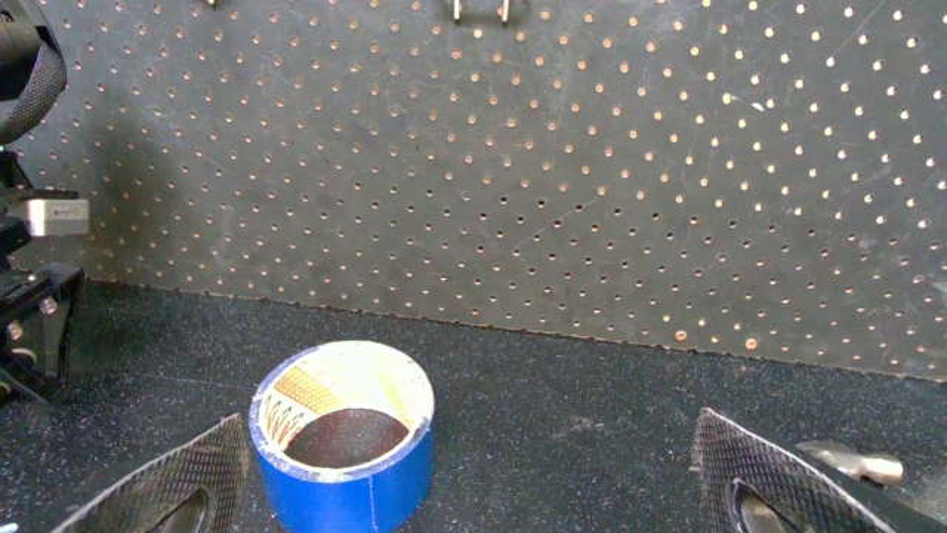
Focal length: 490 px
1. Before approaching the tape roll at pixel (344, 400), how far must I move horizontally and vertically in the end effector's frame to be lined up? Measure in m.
left 0.08 m, down 0.13 m
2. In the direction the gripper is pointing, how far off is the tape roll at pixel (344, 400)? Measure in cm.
15 cm
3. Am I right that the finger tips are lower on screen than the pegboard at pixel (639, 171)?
yes
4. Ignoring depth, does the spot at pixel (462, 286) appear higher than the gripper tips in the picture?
yes
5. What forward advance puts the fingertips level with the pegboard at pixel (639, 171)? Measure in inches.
9 in
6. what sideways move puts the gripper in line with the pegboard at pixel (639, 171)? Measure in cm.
right 11 cm
